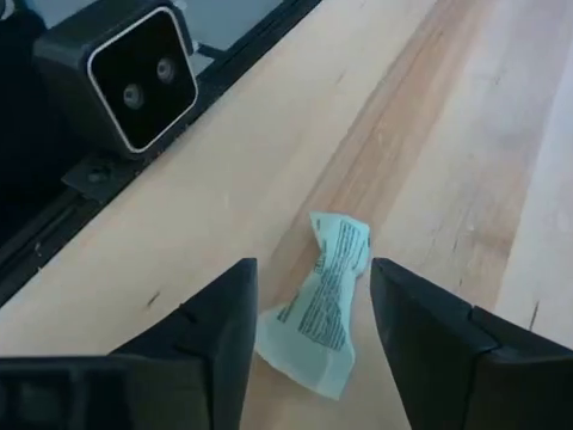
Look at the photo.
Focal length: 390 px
Query: Say the depth of the packet at (324,303). In mm, please. Leave out the unit.
Result: 115
Query: From where the camera sits, does pixel (376,103) lie nearer than pixel (82,121)?
Result: Nope.
Query: Find the distance between pixel (418,85) and the camera. In mm, please. Leave out the unit.
Result: 192
Query: If I'm looking through this camera, how far away is pixel (462,395)? In mm, please. Leave out the unit.
Result: 64
Query: Pixel (364,158) is how far from the camera? In mm, please. Leave out the unit.
Result: 163
